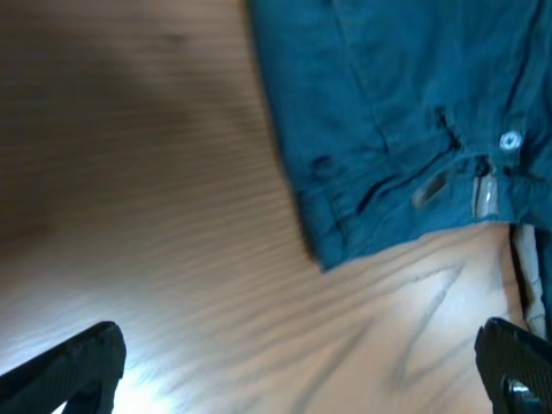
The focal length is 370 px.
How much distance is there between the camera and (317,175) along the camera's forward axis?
0.195m

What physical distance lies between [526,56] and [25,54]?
329 mm

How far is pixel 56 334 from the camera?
0.132 m

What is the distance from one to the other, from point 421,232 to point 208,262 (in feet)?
0.487

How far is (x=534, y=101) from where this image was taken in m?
0.290

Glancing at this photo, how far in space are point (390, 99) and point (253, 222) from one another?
11.6 cm

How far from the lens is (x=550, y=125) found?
0.953 feet

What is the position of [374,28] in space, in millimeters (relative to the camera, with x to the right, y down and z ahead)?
(58, -106, 217)

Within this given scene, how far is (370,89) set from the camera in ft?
0.699

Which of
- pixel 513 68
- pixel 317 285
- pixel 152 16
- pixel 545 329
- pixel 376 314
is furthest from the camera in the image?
pixel 545 329

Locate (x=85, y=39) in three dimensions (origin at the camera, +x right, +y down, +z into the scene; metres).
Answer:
(-0.068, -0.060, 0.138)

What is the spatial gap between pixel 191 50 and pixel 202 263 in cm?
9.1

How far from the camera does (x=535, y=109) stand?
0.291 metres

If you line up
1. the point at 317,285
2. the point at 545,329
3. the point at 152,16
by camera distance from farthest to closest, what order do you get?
the point at 545,329 → the point at 317,285 → the point at 152,16

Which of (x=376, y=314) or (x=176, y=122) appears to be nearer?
(x=176, y=122)

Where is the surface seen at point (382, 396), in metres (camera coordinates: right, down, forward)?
(0.066, 0.117, 0.226)

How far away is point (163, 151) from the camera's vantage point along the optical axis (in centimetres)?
15.3

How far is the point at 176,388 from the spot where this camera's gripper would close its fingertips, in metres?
0.085

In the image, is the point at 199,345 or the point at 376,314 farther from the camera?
the point at 376,314

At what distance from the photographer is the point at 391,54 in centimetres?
22.3

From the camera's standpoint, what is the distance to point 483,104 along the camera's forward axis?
275mm

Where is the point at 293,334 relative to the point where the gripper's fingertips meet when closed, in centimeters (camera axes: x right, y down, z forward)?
(0.4, 3.0, 9.3)

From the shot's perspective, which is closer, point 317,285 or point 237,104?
point 237,104

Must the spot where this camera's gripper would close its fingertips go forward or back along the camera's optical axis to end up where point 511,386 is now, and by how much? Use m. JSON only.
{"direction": "back", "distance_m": 0.017}

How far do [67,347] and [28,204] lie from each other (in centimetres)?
7.0

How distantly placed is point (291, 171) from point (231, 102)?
1.72 inches

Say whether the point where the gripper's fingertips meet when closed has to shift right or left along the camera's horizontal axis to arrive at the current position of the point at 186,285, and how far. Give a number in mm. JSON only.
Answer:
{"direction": "left", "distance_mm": 42}
